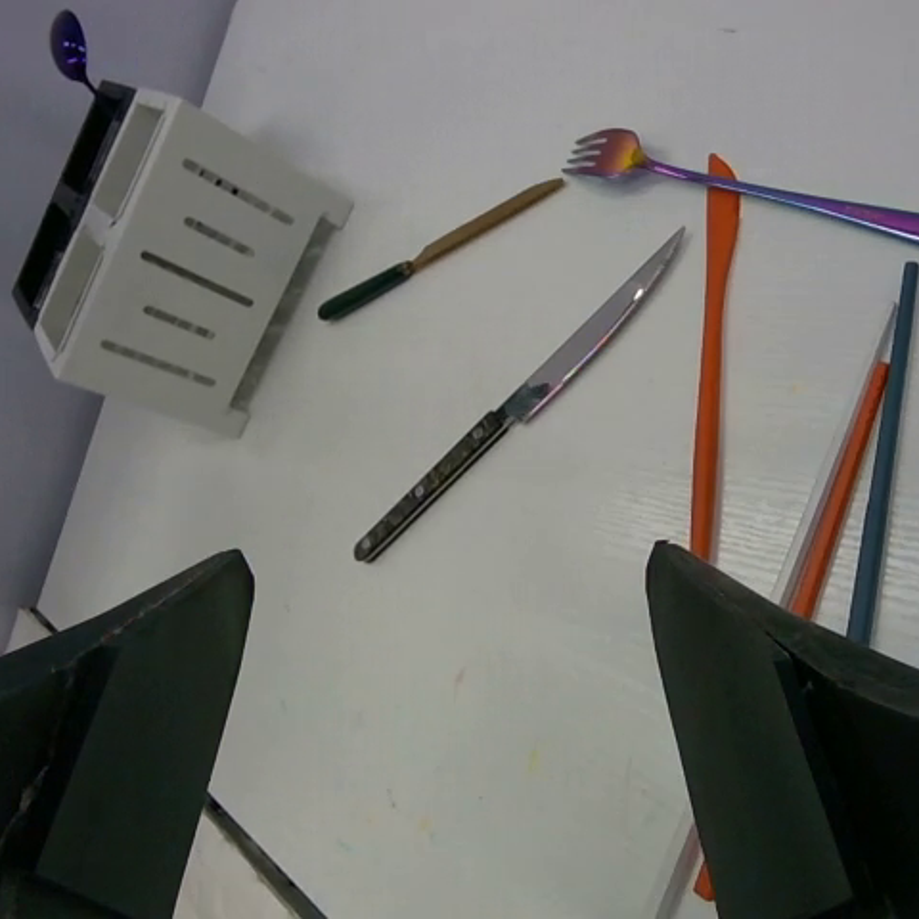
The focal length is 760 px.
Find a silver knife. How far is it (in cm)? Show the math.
Pixel: (554, 374)
Edge pixels: (360, 560), (674, 258)
Size in pixels = √((674 - 360)² + (560 - 258)²) = 436 px
Actual size ≈ 22.0 cm
Distance from the camera = focal length × actual size / size in pixels = 760 × 22.0 / 436 = 38.3 cm
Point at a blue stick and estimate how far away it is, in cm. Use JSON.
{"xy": [864, 602], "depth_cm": 23.6}
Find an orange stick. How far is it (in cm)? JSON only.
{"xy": [822, 550], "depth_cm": 25.0}
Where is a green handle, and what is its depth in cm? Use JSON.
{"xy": [366, 291], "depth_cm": 47.3}
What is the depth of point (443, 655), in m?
0.36
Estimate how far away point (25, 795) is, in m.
0.07
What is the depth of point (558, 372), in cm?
34.9
